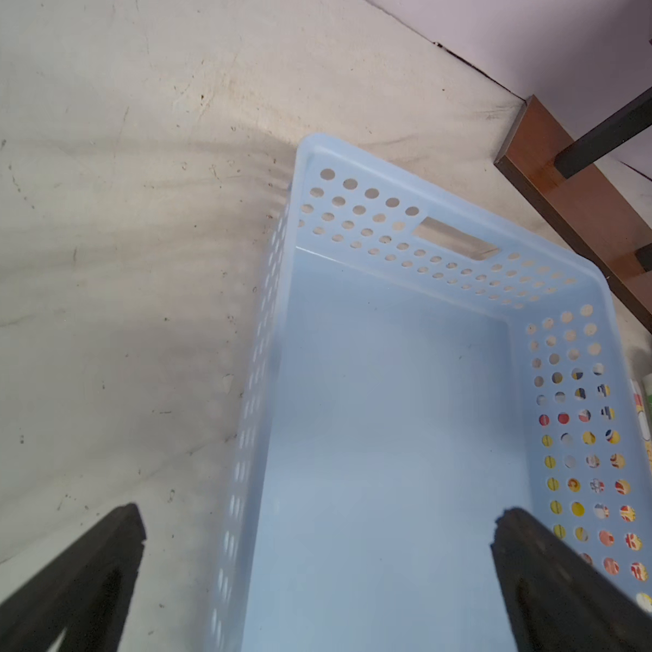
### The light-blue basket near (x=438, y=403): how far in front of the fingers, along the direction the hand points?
about 0.160 metres

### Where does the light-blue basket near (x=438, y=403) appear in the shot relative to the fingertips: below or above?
above

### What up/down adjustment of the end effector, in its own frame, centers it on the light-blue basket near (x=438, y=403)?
down by 0.091 metres

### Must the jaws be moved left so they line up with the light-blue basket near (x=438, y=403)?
no

